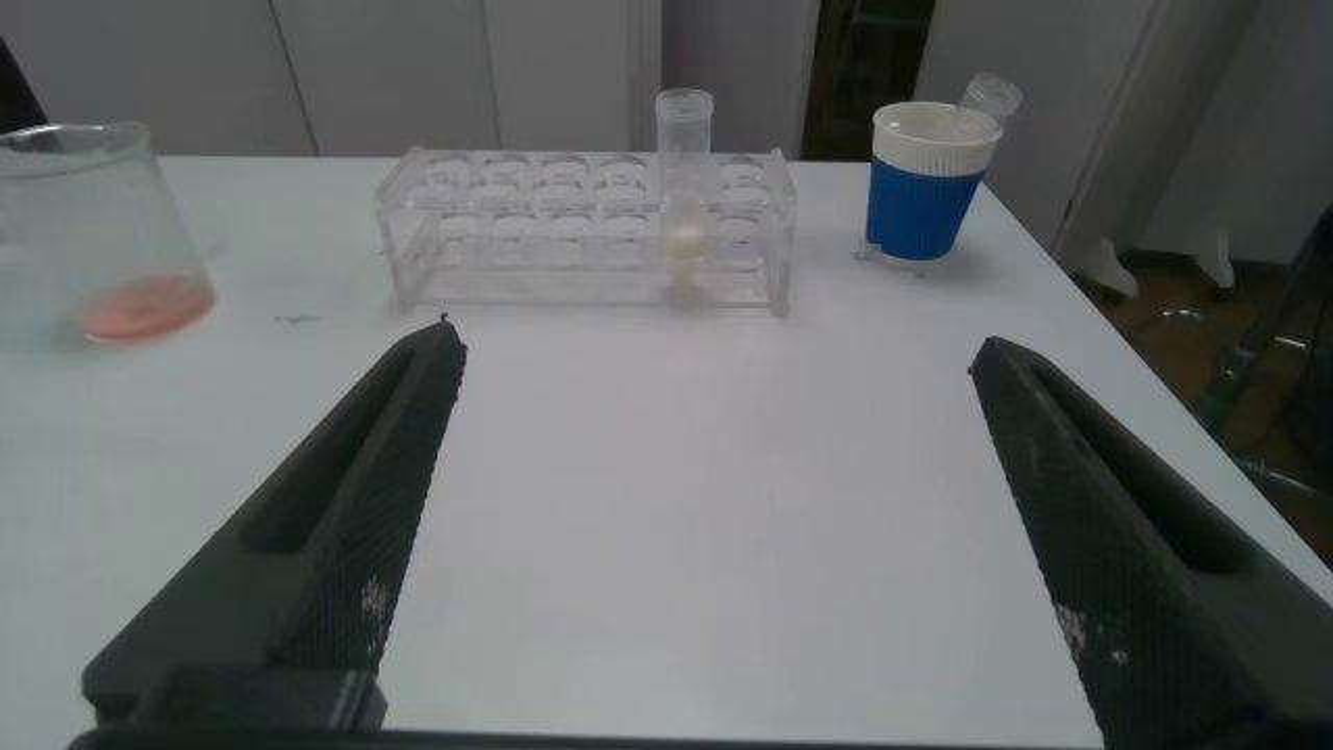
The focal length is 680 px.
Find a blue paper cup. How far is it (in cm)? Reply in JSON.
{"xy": [913, 142], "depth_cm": 39.8}
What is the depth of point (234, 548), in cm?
7.8
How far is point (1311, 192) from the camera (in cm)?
164.9
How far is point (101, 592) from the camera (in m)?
0.27
